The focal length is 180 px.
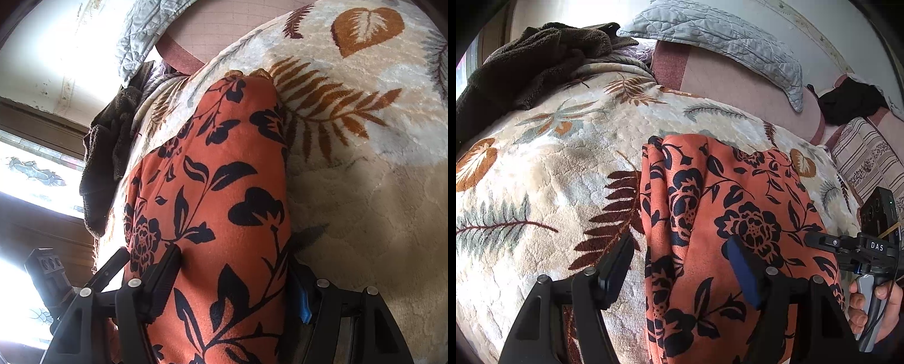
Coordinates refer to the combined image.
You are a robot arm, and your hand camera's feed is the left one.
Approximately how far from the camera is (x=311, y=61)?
0.15 m

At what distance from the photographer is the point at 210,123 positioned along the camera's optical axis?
0.458 ft

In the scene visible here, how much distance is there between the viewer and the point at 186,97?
0.36m

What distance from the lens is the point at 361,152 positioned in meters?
0.09

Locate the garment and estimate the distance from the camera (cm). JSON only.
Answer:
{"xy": [217, 173], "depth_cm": 11.3}

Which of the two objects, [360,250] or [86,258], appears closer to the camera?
[360,250]

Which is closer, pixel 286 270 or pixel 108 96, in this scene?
pixel 286 270

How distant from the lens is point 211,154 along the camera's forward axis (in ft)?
0.41

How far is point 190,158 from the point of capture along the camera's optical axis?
0.477 feet

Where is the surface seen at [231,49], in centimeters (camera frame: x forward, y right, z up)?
(31.3, 1.5, 28.6)

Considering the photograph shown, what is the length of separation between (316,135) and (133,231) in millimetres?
215

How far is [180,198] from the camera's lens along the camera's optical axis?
5.52 inches

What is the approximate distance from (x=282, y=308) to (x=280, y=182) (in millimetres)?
71

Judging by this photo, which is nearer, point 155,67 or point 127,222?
point 127,222

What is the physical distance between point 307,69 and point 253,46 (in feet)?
0.51

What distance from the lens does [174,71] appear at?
1.643 ft

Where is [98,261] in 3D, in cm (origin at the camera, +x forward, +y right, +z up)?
(49.7, -46.3, -27.9)

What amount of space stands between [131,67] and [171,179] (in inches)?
17.74

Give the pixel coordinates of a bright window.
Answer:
[31, 173]
